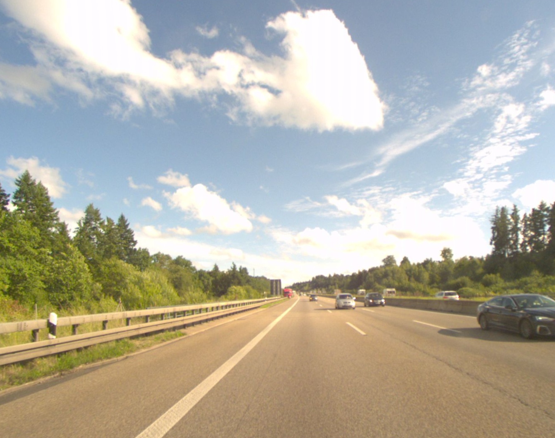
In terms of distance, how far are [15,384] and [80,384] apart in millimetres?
1052

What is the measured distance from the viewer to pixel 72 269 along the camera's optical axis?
2731 inches

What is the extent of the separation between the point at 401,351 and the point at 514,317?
479 cm

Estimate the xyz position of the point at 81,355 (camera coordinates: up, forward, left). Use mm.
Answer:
(-3394, 9376, 4811)

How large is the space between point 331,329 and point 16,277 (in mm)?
43453

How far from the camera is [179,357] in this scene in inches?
410

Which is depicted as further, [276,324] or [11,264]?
[11,264]

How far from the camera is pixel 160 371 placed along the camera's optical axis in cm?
831

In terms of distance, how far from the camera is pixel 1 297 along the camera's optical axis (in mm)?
18683

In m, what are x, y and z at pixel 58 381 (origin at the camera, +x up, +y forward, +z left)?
(-3.39, 7.77, 4.49)

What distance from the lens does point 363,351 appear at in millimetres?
10217

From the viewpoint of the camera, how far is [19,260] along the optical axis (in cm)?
4563

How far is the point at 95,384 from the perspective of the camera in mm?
7421

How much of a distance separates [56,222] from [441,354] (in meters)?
85.3

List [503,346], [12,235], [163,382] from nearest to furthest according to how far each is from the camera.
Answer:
1. [163,382]
2. [503,346]
3. [12,235]

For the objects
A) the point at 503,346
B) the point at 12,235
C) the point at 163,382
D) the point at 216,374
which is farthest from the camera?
the point at 12,235

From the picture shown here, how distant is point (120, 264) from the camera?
3142 inches

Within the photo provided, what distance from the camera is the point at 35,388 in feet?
23.7

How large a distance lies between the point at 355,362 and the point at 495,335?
6.85 m

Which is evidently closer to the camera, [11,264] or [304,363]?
[304,363]

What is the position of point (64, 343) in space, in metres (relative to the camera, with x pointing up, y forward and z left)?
(-2.81, 8.51, 4.70)

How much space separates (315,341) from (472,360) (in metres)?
5.62

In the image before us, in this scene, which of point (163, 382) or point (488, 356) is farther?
point (488, 356)
